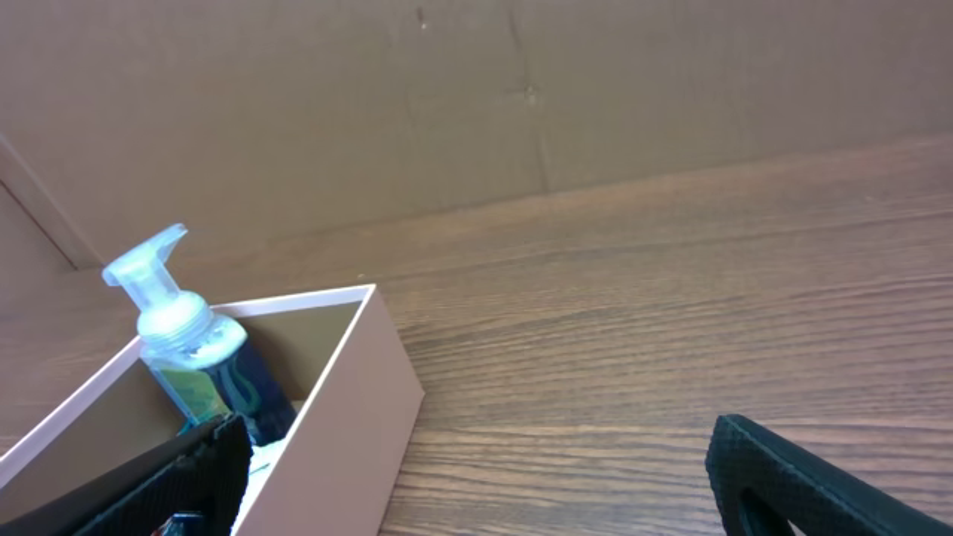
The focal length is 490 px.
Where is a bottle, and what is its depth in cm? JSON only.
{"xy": [200, 356], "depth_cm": 30.7}
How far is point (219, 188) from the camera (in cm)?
72.7
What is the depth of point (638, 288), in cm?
41.6
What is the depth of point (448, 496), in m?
0.293
